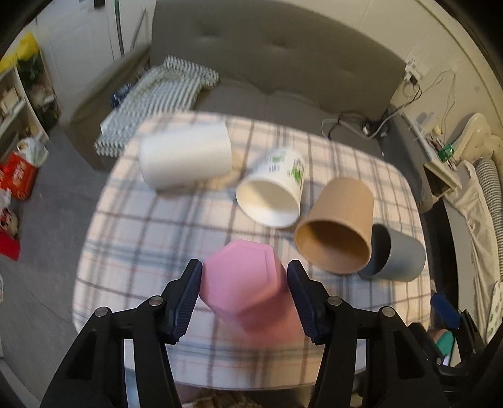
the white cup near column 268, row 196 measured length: 91 mm
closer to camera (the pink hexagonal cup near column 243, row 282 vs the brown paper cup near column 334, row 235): the pink hexagonal cup
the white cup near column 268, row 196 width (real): 63 mm
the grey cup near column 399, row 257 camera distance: 169 mm
